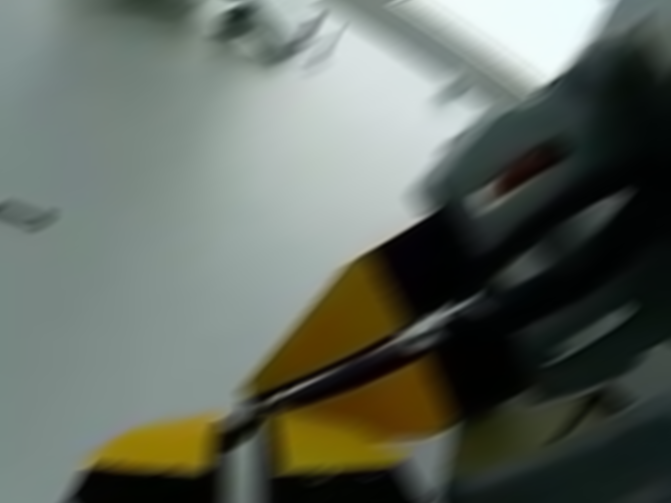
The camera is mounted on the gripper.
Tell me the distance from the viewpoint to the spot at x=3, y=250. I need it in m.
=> Estimated at 0.232 metres.
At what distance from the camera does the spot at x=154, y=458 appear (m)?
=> Roughly 0.090 metres from the viewpoint.
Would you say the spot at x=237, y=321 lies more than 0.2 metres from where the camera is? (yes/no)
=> Yes.
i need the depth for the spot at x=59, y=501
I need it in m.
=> Approximately 0.164 metres.
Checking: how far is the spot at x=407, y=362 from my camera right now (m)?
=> Depth: 0.127 metres.
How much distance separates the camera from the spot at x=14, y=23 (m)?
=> It's about 0.418 metres away.
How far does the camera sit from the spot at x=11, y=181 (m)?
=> It's 0.269 metres away.
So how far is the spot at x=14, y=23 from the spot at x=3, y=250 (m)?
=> It's about 0.322 metres.
